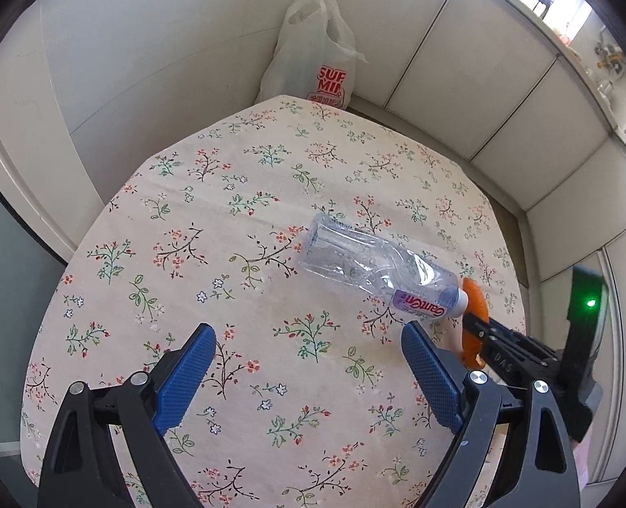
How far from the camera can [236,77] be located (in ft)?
1.69

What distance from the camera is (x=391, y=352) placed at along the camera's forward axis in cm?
22.2

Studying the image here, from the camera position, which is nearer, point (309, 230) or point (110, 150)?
point (309, 230)

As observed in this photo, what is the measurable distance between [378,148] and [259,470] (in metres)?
0.43

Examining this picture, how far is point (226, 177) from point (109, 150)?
0.24 m

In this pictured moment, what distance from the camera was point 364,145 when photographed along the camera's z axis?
35.4 centimetres

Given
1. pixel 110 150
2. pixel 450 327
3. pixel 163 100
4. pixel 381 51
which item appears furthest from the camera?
pixel 381 51

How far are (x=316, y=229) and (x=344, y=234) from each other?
0.03 m

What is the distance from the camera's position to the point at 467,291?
0.23 m

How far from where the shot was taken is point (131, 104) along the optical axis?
27.2cm

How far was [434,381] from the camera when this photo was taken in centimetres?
7.8

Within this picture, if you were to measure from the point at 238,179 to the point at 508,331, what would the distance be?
332mm

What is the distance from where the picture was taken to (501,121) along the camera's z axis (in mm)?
621

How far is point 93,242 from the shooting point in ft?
0.60

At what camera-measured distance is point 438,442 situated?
18.7 centimetres

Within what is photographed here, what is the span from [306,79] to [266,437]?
0.78 metres

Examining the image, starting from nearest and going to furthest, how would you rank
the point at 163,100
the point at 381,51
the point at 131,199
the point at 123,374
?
the point at 123,374 → the point at 131,199 → the point at 163,100 → the point at 381,51

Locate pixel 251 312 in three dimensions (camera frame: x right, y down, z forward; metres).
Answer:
(-0.052, 0.050, 0.205)

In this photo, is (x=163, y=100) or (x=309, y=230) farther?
(x=163, y=100)

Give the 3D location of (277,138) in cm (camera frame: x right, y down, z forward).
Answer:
(-4.7, -15.6, 31.2)

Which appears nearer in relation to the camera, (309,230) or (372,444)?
(372,444)

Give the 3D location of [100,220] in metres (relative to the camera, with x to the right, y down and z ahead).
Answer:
(-0.223, -0.037, 0.193)

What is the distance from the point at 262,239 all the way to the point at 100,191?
32.8 cm
